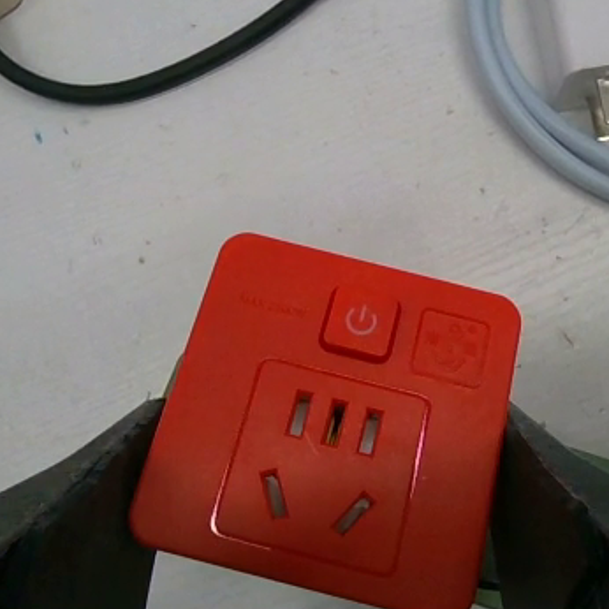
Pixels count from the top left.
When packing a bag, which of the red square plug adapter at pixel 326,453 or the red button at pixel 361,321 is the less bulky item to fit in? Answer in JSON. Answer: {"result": "the red button"}
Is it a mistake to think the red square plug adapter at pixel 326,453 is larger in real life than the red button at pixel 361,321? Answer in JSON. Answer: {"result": "no"}
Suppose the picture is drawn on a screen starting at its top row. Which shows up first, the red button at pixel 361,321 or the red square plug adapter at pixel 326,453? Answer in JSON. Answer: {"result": "the red button"}
